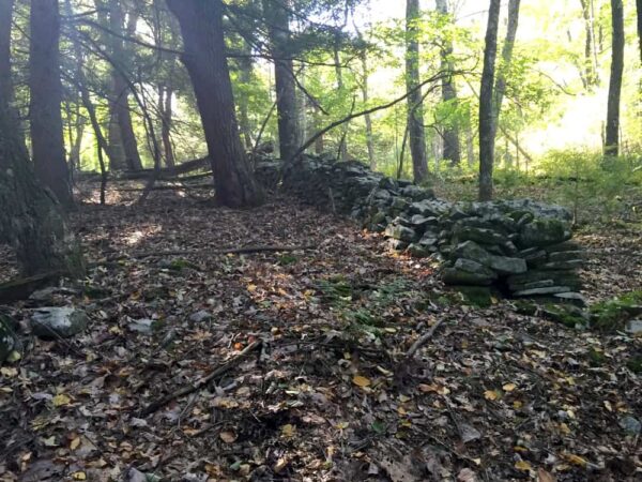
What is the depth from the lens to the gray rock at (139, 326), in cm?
397.9
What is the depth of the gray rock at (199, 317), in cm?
424.2
